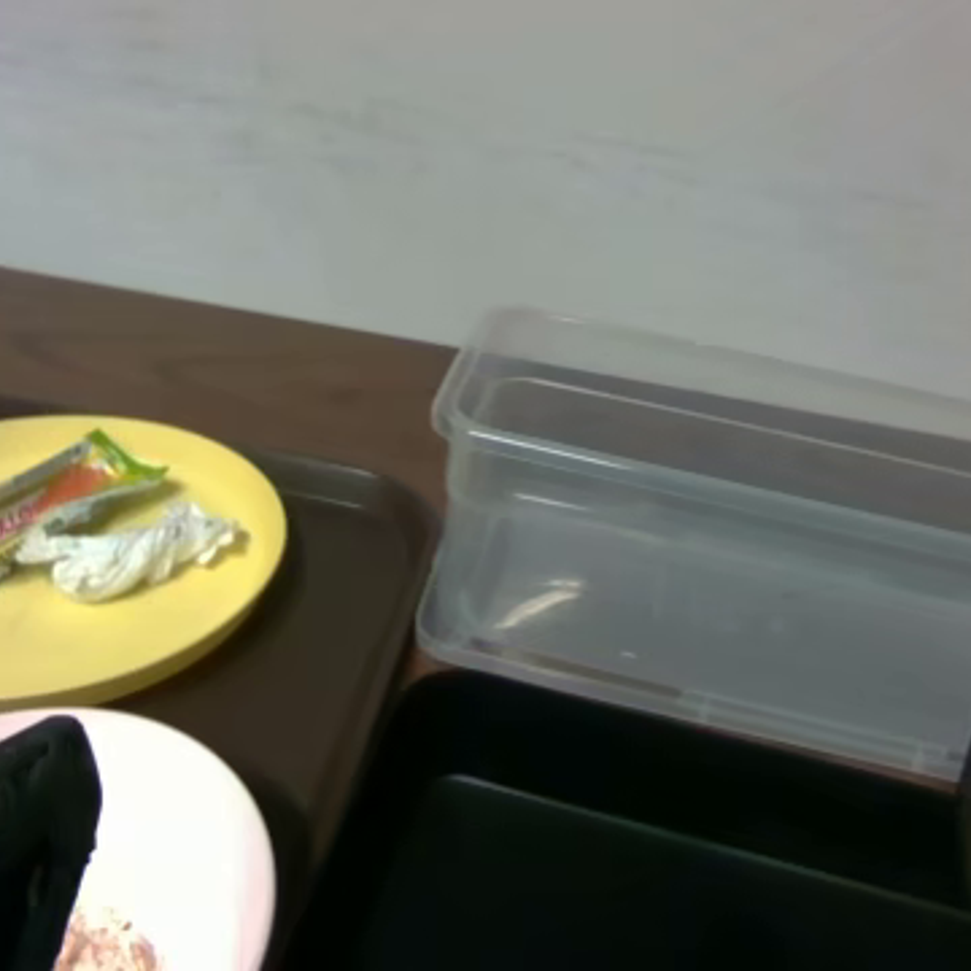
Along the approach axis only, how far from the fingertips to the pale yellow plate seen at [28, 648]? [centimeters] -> ~18.8 cm
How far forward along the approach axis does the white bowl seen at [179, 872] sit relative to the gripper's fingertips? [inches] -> ~3.8 in
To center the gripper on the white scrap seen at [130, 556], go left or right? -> Left
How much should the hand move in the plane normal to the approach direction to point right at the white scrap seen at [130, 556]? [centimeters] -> Left: 15.5 cm, then down: 10.1 cm
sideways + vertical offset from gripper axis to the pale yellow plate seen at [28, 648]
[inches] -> Left: 7.0 in, then down: 4.5 in
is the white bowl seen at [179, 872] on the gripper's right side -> No
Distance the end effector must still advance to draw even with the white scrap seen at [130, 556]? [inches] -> ~9.1 in
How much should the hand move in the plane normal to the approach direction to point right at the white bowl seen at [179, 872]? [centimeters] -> Left: 9.0 cm, then down: 12.1 cm
